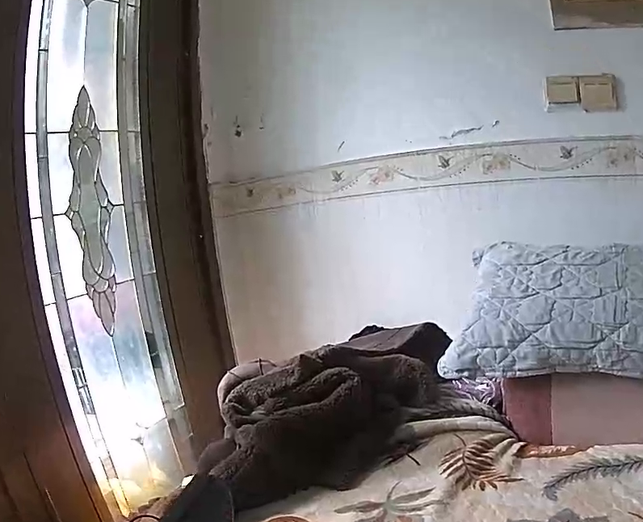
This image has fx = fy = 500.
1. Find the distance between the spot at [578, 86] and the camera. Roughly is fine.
I'd estimate 100 cm.
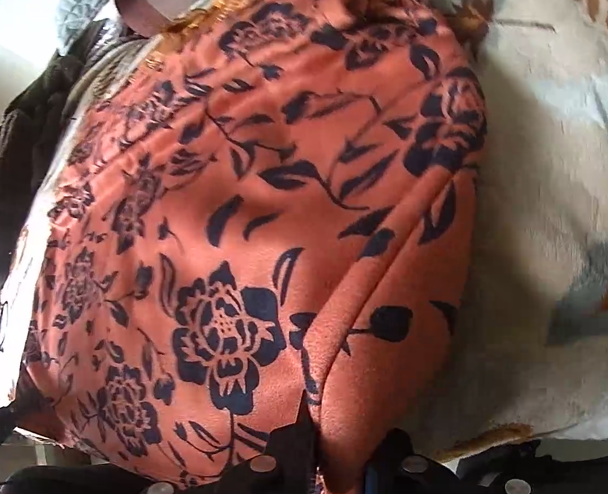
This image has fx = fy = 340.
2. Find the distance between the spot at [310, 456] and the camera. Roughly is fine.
I'd estimate 7 cm.
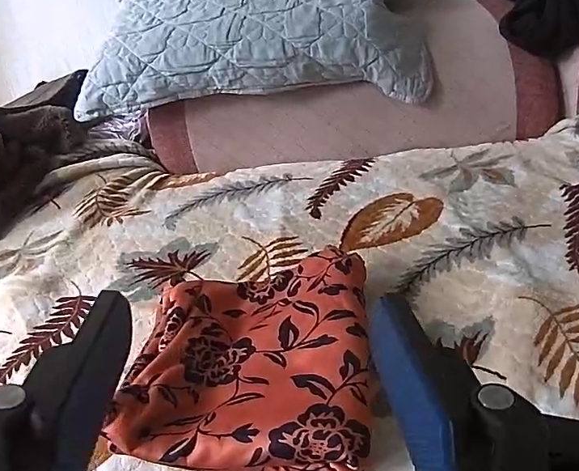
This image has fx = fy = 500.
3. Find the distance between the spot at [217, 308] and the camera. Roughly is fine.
I'd estimate 53 cm.
